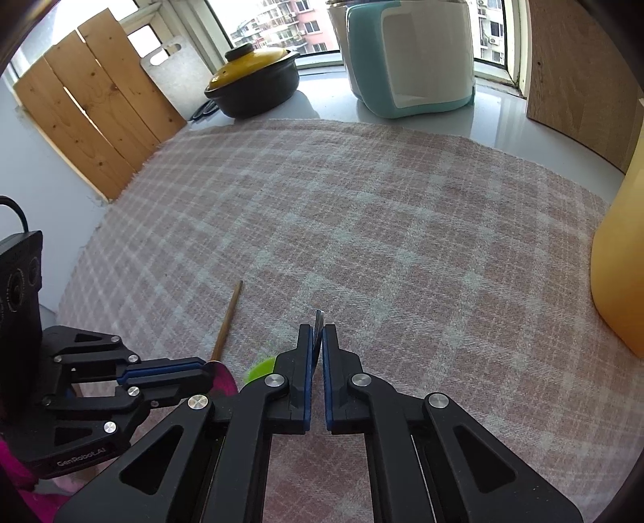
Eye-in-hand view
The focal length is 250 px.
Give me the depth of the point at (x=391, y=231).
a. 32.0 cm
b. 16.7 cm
b
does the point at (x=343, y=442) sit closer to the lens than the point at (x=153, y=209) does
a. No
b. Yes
b
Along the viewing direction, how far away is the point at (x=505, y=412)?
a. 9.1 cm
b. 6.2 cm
a
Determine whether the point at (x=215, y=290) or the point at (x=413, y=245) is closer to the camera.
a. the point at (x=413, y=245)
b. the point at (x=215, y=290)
a
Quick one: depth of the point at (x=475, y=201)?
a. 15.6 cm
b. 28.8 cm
a
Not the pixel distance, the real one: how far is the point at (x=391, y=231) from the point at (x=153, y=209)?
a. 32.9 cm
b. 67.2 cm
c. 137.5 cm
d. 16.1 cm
a
